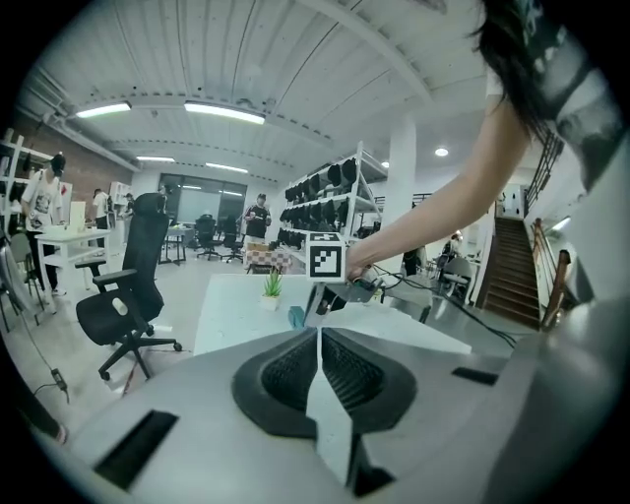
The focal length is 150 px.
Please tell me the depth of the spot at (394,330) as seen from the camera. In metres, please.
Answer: 0.40
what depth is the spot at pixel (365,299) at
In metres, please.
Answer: 0.28
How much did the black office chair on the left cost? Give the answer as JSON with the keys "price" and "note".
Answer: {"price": null, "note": "The photo can't show what the chair cost."}
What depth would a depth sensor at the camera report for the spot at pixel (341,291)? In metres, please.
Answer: 0.25
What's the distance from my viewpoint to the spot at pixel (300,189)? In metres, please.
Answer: 2.36
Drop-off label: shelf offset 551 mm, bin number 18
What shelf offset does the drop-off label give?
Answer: The label gives a shelf offset of 551 mm.
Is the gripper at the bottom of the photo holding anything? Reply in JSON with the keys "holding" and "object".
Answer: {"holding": false, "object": null}
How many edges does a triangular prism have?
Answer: A triangular prism has nine edges.
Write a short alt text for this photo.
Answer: Fisheye view of a busy white workshop
